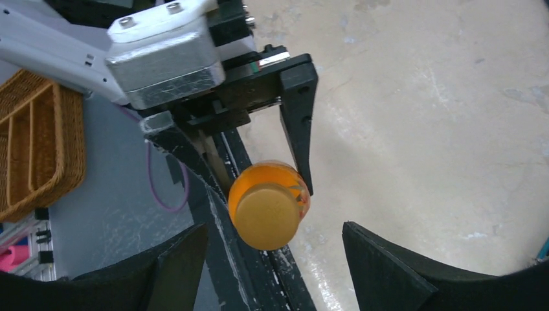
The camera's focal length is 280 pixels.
From where this photo was taken, how far away is the spot at (335, 79)? -> about 467 mm
Give me the range from the camera to the spot at (92, 204). -> about 631 mm
Camera-to-spot at (509, 173) range? -> about 346 mm
What is the distance between the spot at (335, 79) and the spot at (509, 173), measured point to point? -> about 274 mm
Quick one: the spot at (91, 188) nearer the lens than the spot at (293, 118)? -> nope
How far back from the lens is the spot at (261, 152)? -> about 495 mm
